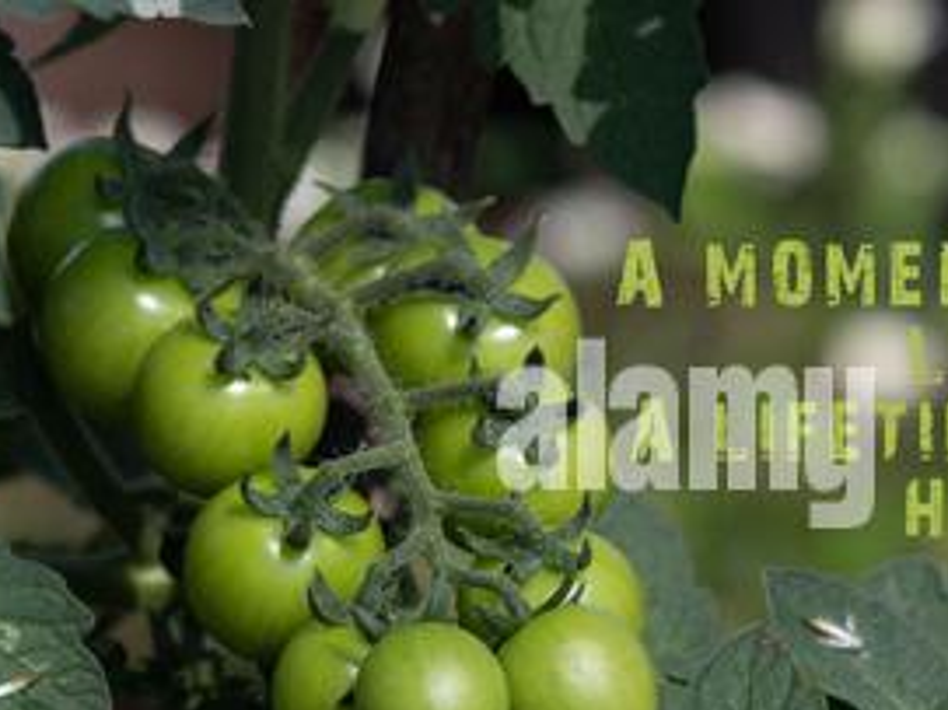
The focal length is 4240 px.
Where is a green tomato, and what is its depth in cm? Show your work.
Pixel: (487, 344)
Edges: (376, 344), (578, 316)
Size in pixels = √((578 − 376)² + (344 − 316)²) = 204 px
True size ≈ 3.0 cm
Distance = focal length × true size / size in pixels = 4240 × 3.0 / 204 = 62.4 cm
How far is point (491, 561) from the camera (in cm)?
62.1
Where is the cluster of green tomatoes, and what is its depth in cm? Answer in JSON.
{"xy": [281, 554], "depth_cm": 61.7}
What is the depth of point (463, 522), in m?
0.624
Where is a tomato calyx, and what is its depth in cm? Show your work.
Pixel: (302, 501)
Edges: (246, 477), (358, 533)
Size in pixels = √((358 − 246)² + (533 − 477)²) = 125 px
True size ≈ 1.8 cm
Distance = focal length × true size / size in pixels = 4240 × 1.8 / 125 = 61.1 cm
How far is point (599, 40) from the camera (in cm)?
64.1
